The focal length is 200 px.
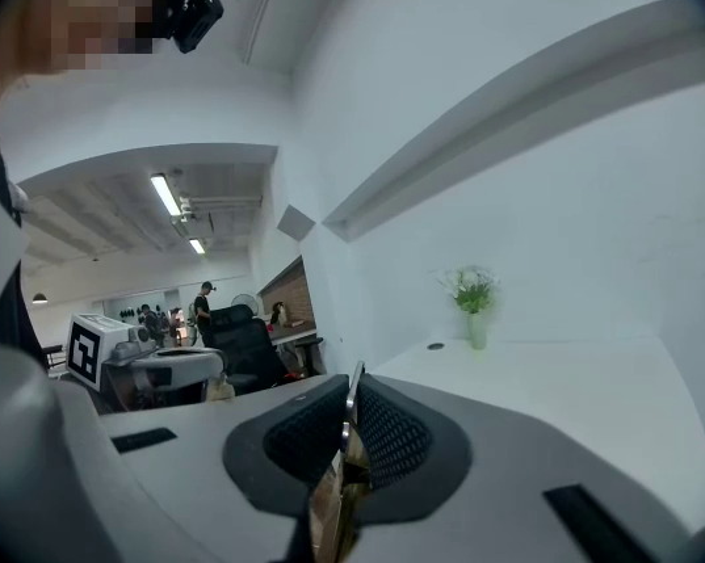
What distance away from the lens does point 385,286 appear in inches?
42.73

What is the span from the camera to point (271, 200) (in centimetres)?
259.5

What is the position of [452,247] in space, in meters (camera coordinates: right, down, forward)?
(0.385, -0.132, 0.707)

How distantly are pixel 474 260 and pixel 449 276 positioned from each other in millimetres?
159

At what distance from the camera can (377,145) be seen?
28.24 inches

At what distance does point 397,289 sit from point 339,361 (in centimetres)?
68.1

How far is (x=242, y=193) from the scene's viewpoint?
10.966ft

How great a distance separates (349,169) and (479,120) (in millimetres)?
609

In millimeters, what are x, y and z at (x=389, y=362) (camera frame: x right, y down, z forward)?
(138, 310, 714)

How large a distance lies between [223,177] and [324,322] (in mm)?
3156

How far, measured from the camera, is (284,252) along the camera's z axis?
2362 millimetres

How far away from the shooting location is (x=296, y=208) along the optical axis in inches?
47.02

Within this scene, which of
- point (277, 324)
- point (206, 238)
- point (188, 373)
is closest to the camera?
point (188, 373)

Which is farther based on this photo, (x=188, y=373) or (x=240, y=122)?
(x=240, y=122)

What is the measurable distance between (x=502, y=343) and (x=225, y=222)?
17.357 ft

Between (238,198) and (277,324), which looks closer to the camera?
(277,324)

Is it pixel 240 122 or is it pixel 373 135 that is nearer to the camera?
pixel 373 135

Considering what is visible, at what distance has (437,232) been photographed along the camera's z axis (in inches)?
29.43

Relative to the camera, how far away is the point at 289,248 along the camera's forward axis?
7.033 feet

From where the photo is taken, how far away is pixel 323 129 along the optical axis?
40.88 inches

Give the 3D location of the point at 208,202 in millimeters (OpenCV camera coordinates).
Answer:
(-2459, -1326, 2819)

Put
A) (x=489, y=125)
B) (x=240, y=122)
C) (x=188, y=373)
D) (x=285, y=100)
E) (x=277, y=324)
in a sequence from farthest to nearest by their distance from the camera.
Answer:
1. (x=277, y=324)
2. (x=285, y=100)
3. (x=240, y=122)
4. (x=489, y=125)
5. (x=188, y=373)

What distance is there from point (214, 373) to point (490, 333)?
80.0cm
